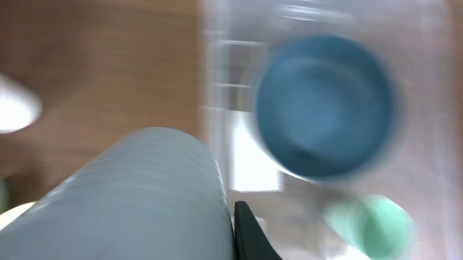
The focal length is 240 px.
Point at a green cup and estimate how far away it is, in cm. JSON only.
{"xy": [369, 220], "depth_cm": 29.7}
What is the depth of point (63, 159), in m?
0.335
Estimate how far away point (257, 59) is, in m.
0.389
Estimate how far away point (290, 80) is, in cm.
36.4
